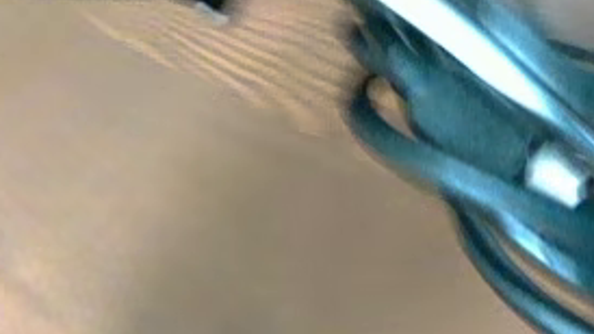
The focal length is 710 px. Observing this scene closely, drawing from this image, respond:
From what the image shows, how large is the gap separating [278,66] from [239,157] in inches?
3.19

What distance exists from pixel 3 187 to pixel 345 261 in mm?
406

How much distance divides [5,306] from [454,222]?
0.332 m

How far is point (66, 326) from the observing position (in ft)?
1.443

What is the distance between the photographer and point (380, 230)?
332 millimetres

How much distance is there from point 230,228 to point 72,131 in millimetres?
277

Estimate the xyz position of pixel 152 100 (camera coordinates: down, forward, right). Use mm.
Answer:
(-50, 578, -108)

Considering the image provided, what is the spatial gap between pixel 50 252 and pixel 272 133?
0.185 meters

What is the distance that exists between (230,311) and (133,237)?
0.413 feet

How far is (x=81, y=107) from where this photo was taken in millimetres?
655

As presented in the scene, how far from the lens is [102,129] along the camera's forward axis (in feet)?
1.965

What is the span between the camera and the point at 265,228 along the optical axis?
1.268 ft

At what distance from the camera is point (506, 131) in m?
0.118

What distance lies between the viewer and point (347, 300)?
31.7 cm

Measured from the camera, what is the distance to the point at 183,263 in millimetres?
411

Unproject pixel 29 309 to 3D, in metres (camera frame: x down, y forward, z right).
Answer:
(0.092, 0.479, -0.169)

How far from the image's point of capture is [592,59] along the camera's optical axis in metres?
0.321

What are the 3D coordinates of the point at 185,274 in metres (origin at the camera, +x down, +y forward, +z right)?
(0.060, 0.403, -0.060)
